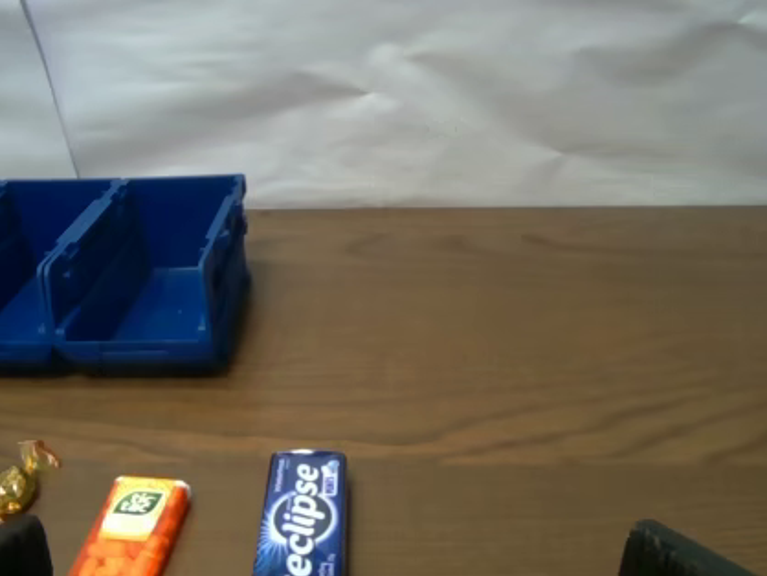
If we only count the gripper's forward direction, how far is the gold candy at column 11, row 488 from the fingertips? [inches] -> ~6.2 in
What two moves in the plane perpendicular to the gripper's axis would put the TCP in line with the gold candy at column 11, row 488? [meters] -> 0.173 m left; 0.141 m down
